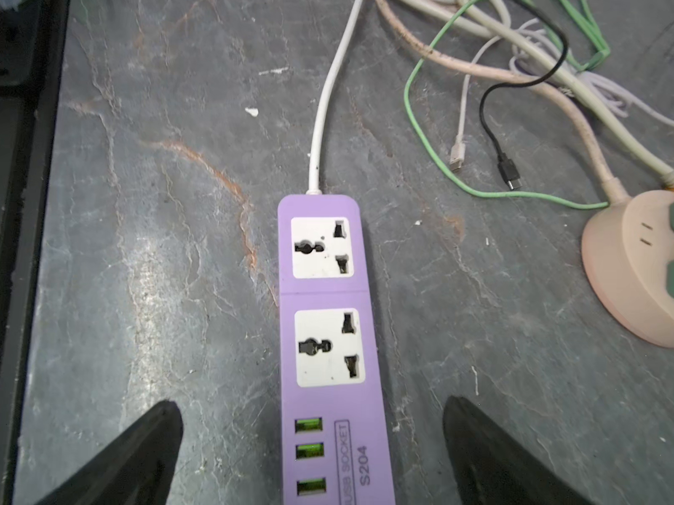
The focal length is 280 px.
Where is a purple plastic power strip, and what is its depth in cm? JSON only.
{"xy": [352, 465], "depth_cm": 12.7}
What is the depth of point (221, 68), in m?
0.229
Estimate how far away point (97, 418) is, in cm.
14.5
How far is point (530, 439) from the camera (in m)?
0.166
